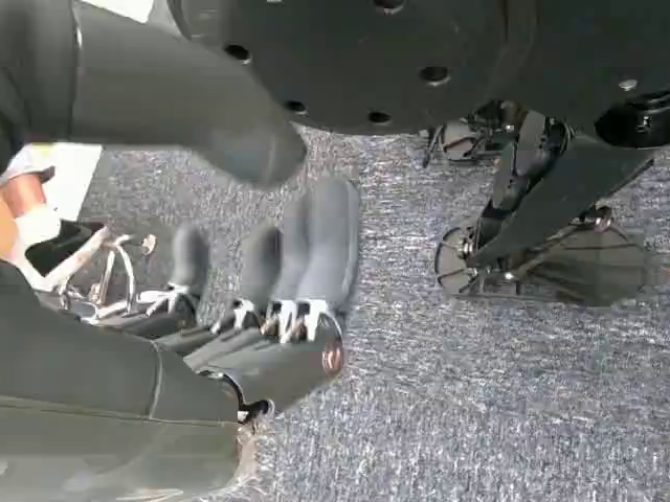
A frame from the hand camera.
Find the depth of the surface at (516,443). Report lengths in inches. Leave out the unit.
25.3
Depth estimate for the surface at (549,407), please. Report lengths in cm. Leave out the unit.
63.5
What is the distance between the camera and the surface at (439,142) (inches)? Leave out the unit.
33.6
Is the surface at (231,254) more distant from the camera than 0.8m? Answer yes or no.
yes
